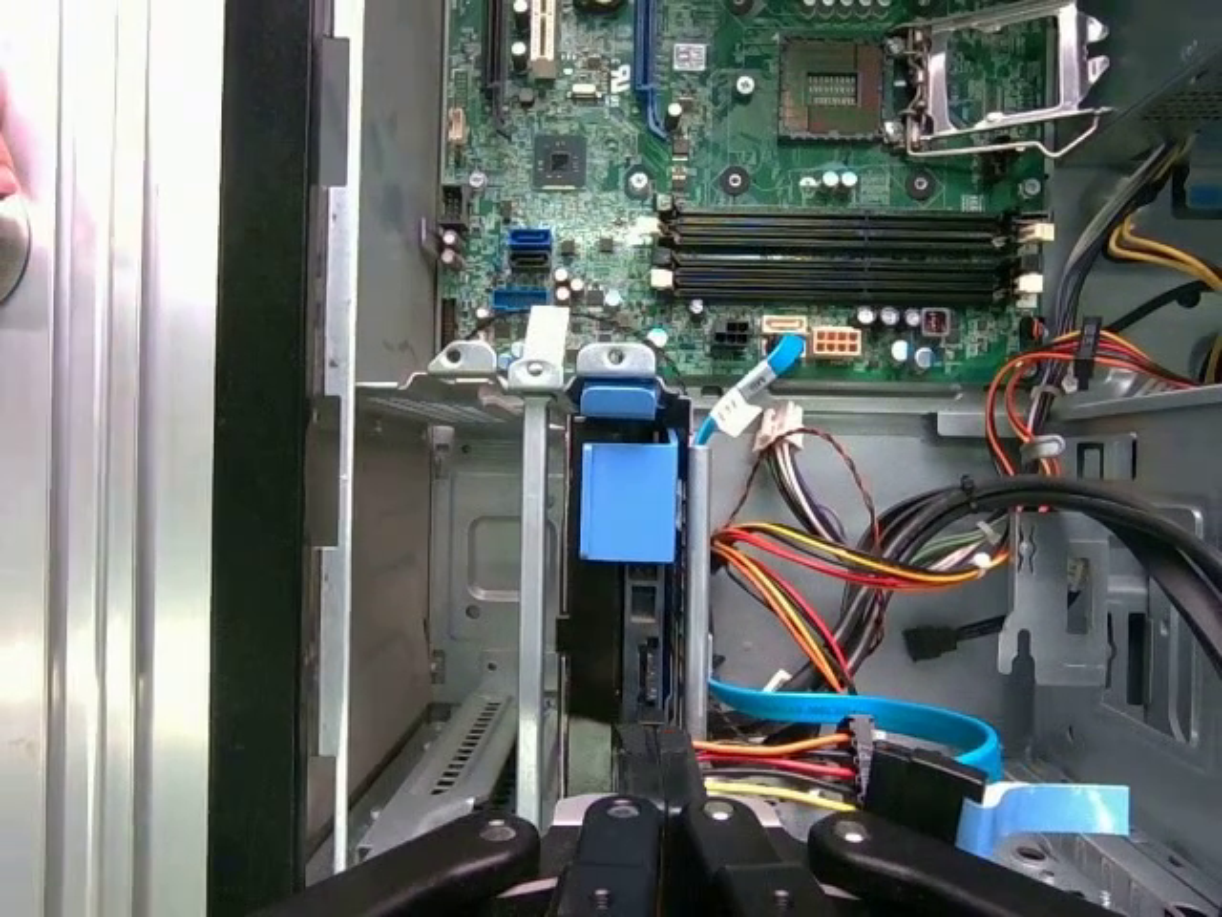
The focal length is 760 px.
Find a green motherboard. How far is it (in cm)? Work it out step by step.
Pixel: (690, 180)
Edges: (443, 191), (1043, 191)
Apparent size = 1043 - 443 = 600 px
Physical size ≈ 24.1 cm
Depth = focal length * physical size / apparent size = 760 * 24.1 / 600 = 30.5 cm
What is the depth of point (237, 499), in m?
0.15
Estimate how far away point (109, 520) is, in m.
0.33
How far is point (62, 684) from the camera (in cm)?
33.3
